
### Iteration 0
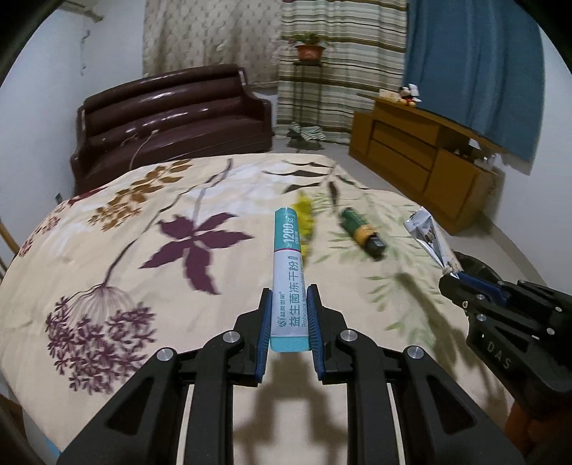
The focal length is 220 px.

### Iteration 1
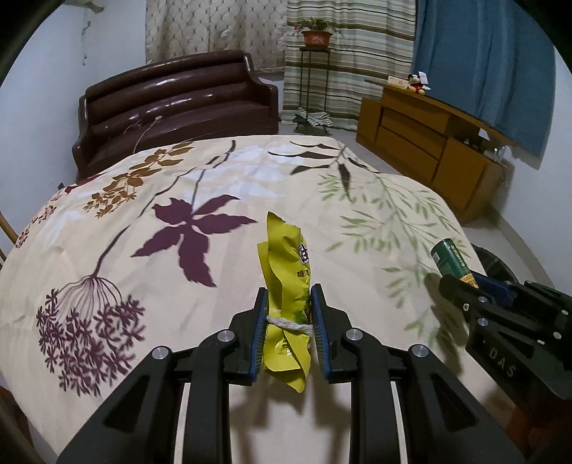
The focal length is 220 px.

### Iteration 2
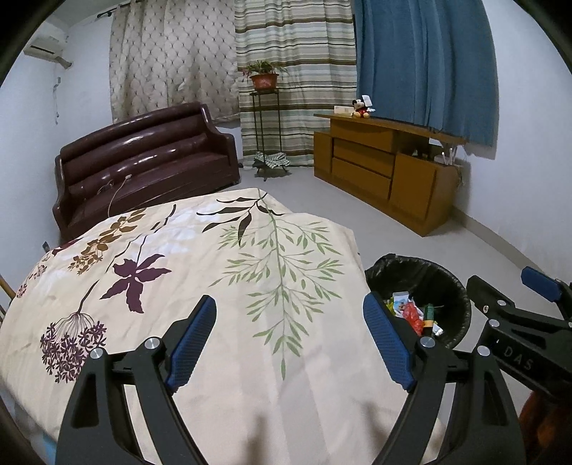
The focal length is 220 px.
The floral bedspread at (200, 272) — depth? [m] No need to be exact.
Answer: 0.3 m
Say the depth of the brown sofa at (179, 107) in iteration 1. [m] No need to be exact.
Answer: 1.6 m
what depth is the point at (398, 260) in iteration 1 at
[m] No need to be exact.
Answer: 0.2 m
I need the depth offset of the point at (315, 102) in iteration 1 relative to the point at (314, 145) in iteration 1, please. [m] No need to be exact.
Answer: 1.6 m
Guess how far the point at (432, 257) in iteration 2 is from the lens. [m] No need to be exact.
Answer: 1.2 m
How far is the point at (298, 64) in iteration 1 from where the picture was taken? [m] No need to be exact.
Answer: 1.8 m
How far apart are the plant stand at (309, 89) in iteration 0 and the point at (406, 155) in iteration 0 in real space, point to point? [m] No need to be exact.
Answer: 1.3 m
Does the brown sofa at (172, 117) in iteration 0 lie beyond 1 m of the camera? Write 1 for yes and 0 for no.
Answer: 1
